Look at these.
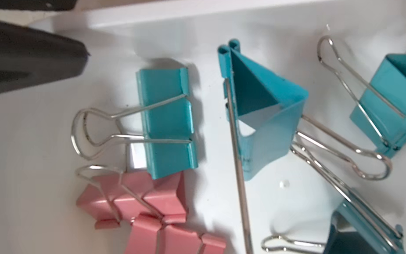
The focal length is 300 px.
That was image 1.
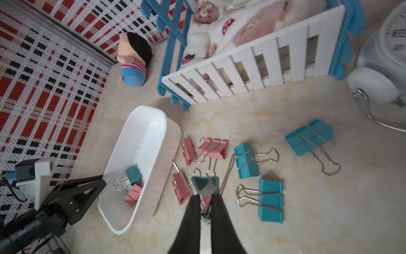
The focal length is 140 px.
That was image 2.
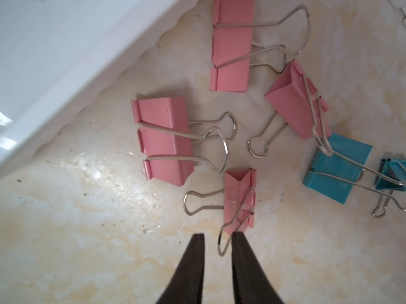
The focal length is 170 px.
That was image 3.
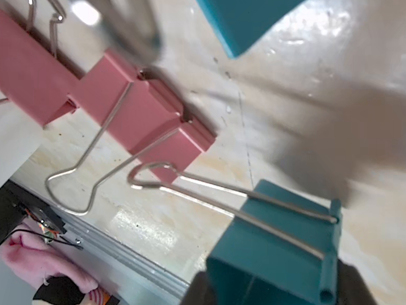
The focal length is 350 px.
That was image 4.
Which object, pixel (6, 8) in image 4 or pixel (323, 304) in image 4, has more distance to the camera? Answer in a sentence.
Pixel (6, 8) in image 4 is further.
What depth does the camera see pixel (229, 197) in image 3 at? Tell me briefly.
13.3 centimetres or so.
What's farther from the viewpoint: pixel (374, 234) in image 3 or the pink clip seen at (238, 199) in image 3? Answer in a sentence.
Pixel (374, 234) in image 3 is further away.
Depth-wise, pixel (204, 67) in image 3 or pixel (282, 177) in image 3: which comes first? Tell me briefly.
Pixel (204, 67) in image 3, it seems.
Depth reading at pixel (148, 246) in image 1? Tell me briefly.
16.1 centimetres, roughly.
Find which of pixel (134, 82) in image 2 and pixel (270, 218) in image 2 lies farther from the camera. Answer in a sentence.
Pixel (134, 82) in image 2 is farther.
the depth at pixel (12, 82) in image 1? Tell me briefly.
About 10.4 centimetres from the camera.
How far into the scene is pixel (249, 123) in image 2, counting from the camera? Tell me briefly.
26.7 centimetres, roughly.
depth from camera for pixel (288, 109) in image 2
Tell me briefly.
Roughly 23.8 centimetres from the viewpoint.
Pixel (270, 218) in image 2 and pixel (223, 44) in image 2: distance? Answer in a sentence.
They're about 27.4 centimetres apart.
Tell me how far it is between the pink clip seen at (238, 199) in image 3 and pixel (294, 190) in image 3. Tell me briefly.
About 7.0 centimetres, straight-line.
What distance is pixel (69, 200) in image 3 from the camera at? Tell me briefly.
About 12.6 centimetres from the camera.
